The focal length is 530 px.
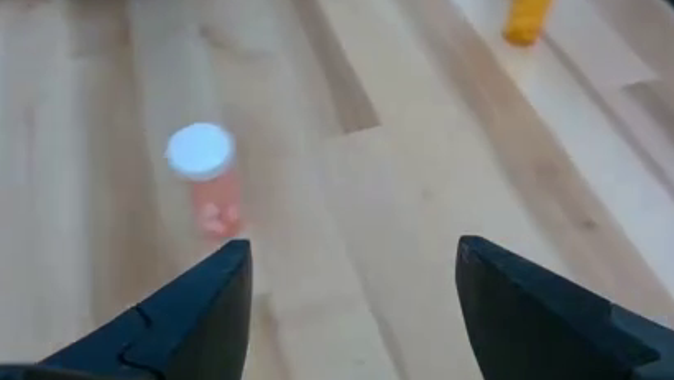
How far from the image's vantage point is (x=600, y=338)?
0.067 metres

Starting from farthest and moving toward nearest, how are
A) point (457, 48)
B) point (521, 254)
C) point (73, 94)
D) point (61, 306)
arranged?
1. point (457, 48)
2. point (73, 94)
3. point (521, 254)
4. point (61, 306)

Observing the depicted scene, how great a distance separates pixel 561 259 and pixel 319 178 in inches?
4.97

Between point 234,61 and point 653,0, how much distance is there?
11.70 inches

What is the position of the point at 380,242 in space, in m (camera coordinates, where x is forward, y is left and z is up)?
(0.267, -0.021, -0.026)

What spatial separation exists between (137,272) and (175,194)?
0.152 ft

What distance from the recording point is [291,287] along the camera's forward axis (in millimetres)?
252

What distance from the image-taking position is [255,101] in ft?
1.047

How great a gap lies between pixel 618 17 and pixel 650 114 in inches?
3.57

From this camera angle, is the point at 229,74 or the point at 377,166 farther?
the point at 229,74

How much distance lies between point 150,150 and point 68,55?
0.108 m

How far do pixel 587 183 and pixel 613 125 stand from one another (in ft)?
0.161

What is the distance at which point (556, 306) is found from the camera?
0.247 ft

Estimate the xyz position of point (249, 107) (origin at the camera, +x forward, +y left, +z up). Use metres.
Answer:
(0.316, 0.053, 0.049)

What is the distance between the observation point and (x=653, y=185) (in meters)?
0.290

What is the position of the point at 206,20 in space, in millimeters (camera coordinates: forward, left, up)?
(362, 91, 118)

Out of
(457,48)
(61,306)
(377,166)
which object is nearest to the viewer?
(61,306)

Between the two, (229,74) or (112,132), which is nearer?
(112,132)

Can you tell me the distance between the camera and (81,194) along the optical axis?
0.278m

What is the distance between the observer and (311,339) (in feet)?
0.783

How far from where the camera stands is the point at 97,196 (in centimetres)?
27.8

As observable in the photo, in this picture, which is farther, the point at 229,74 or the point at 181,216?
the point at 229,74

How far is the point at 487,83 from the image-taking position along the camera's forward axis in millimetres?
332
